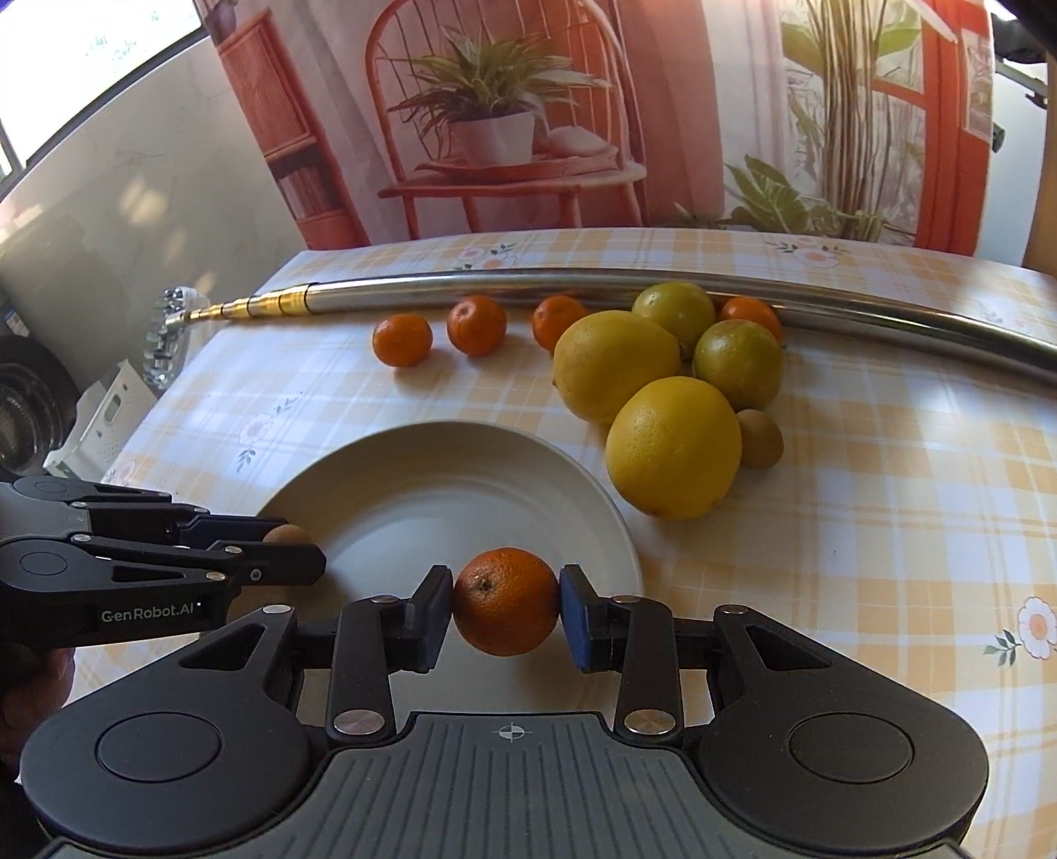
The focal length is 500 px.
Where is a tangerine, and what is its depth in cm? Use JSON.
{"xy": [506, 600], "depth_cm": 12.6}
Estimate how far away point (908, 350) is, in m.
0.222
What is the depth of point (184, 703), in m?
0.053
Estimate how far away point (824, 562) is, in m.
0.170
